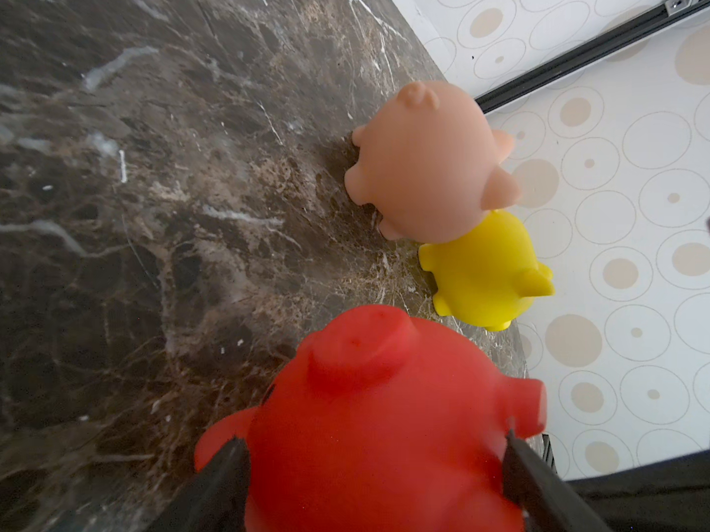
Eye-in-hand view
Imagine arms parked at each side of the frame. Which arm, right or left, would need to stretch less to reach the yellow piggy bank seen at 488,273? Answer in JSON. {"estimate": "right"}
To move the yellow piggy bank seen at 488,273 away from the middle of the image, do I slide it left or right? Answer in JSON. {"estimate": "right"}
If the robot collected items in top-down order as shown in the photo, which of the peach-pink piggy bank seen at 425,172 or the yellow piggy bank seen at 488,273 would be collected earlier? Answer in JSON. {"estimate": "the peach-pink piggy bank"}
